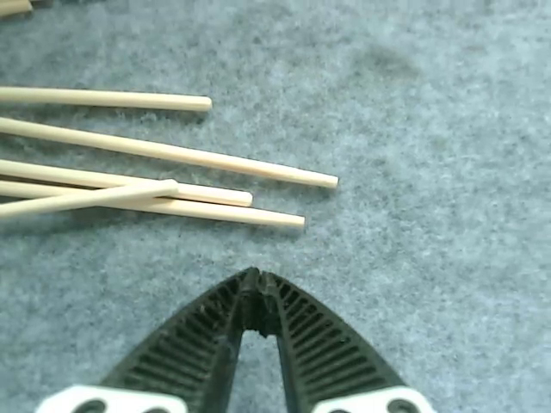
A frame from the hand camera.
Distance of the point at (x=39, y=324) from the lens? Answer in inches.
5.5 inches

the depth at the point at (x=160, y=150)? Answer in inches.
6.0 inches

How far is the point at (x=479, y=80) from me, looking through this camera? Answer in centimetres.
16.5 centimetres

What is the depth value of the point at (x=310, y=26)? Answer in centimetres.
17.0 centimetres

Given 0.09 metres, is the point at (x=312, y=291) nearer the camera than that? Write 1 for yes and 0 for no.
0

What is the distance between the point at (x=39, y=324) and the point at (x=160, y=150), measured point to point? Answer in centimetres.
7.7 centimetres

